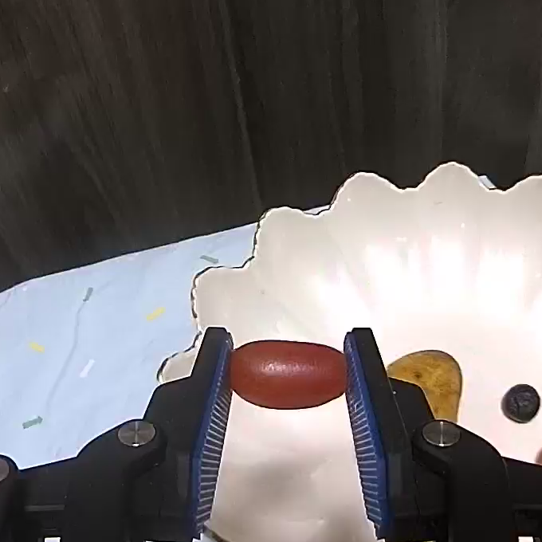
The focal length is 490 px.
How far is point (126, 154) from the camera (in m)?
0.500
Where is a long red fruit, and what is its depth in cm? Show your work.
Location: (288, 375)
Edges: (288, 341), (288, 410)
Apparent size = 410 − 341 = 69 px
Physical size ≈ 1.6 cm
Distance from the camera = focal length × physical size / apparent size = 490 × 1.6 / 69 = 11.4 cm
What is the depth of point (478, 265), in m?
0.301
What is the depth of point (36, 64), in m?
0.385
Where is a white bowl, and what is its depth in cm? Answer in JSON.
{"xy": [453, 266], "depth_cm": 30.5}
